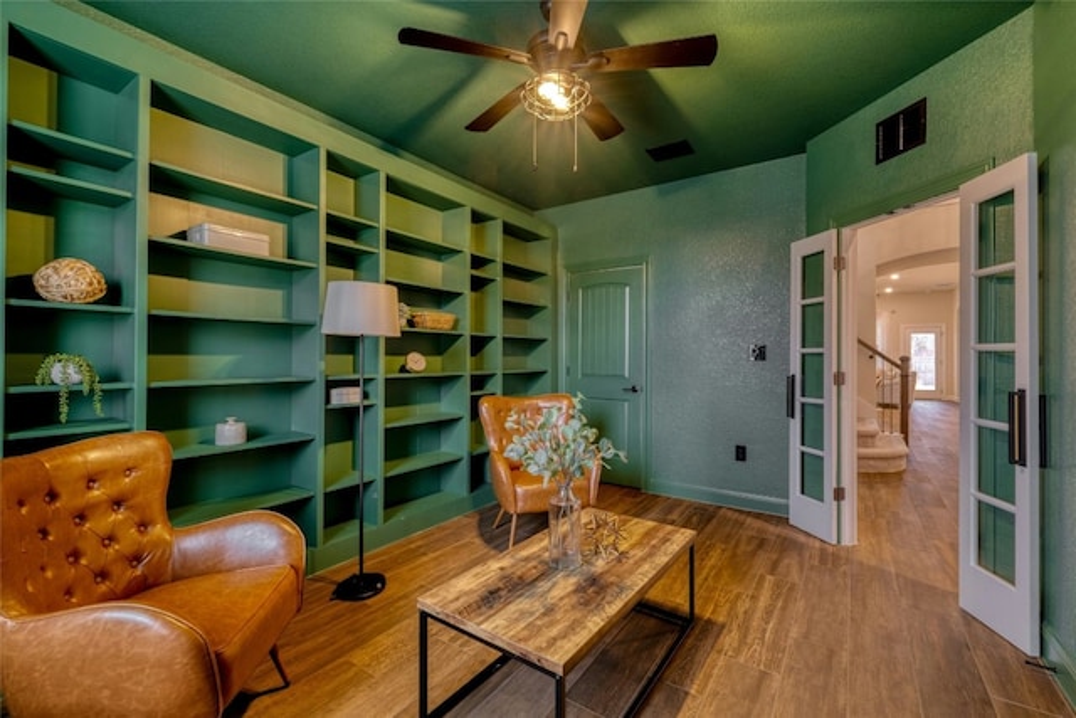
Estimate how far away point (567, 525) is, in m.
1.663
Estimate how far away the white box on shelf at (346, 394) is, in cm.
269.3
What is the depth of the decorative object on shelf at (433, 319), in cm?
325.2
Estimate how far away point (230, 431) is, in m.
2.252
